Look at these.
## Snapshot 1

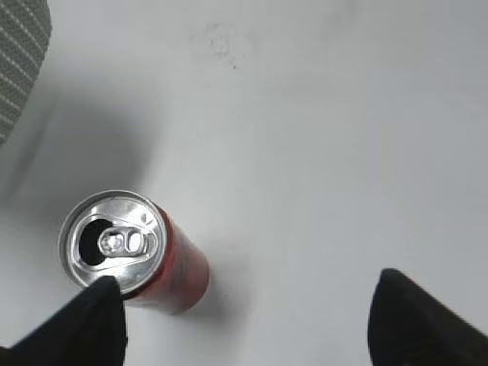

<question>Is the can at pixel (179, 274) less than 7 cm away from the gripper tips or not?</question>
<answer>no</answer>
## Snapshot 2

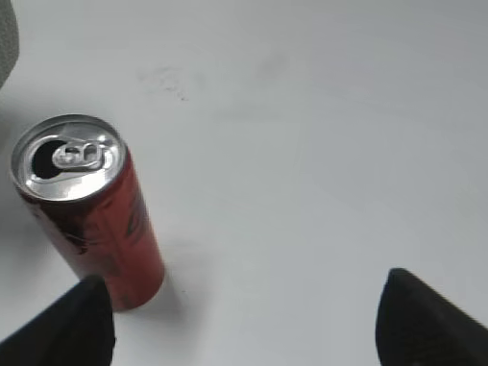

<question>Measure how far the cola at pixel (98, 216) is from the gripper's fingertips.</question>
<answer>13.2 cm</answer>
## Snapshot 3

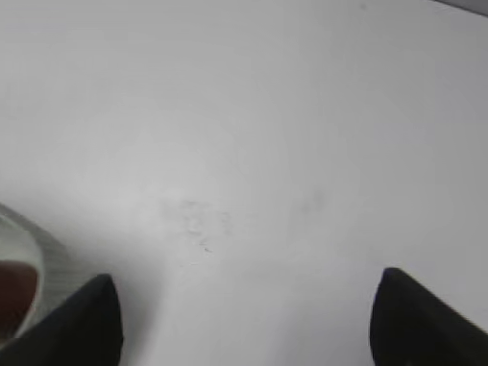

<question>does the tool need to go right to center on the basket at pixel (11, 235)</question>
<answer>no</answer>
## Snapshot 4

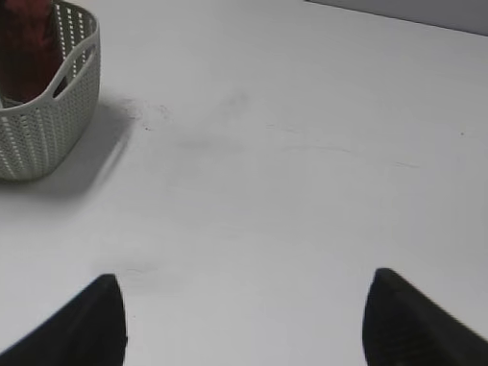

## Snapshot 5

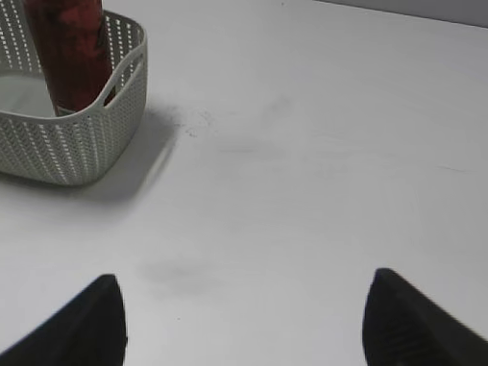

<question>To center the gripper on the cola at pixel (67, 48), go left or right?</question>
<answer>left</answer>
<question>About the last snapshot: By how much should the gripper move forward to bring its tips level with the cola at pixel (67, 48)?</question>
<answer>28.4 cm</answer>
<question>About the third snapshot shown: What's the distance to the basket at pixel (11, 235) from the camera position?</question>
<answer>41.4 cm</answer>
